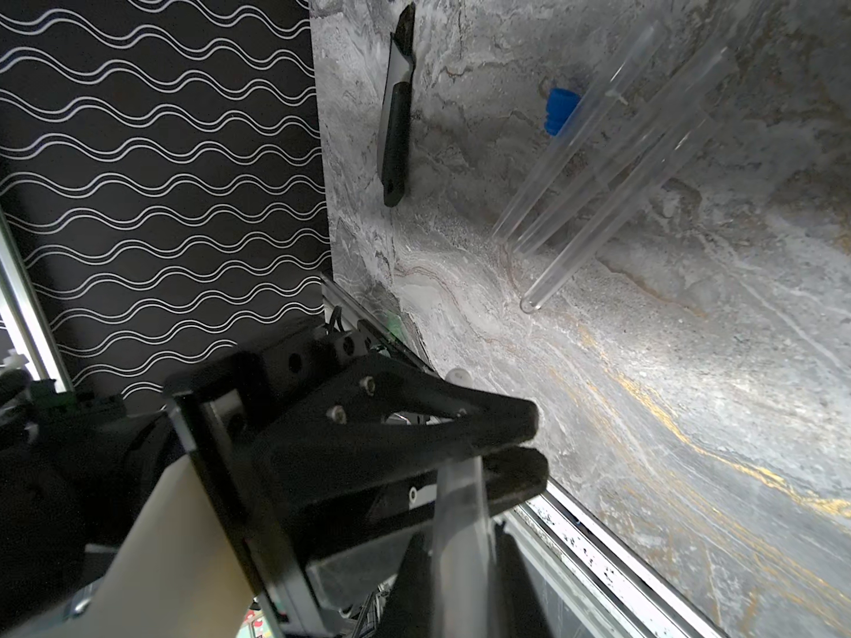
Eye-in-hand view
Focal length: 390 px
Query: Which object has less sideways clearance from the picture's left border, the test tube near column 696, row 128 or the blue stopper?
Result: the blue stopper
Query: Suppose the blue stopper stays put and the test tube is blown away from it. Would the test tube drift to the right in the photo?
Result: yes
